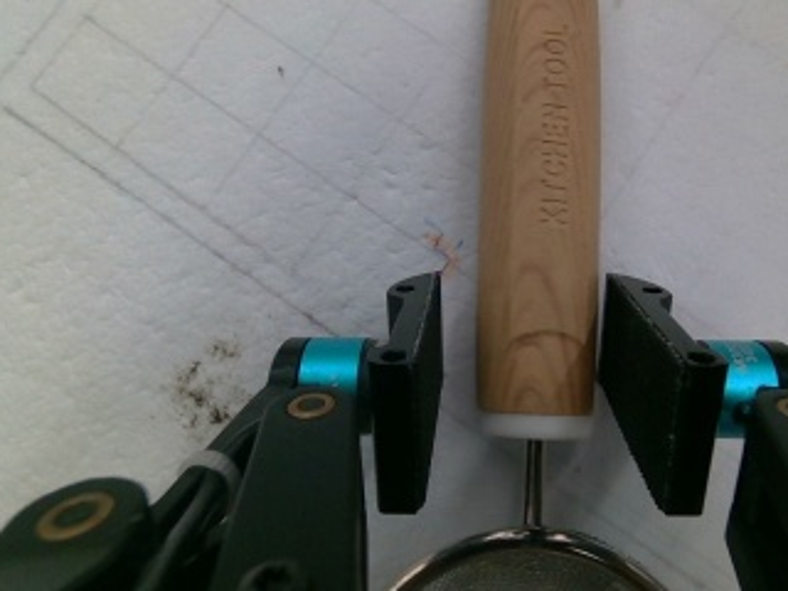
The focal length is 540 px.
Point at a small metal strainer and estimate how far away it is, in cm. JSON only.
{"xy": [533, 557], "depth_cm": 9.0}
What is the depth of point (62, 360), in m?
0.11
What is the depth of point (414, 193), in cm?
11.4
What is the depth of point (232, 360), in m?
0.11
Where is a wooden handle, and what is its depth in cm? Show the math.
Position in the image: (540, 183)
Endpoints: (482, 206), (597, 208)
Span in pixels = √((597 − 482)² + (208 − 206)²) = 115 px
Actual span ≈ 2.0 cm
Depth = focal length × actual span ÷ span in pixels = 540 × 2.0 ÷ 115 = 9.4 cm
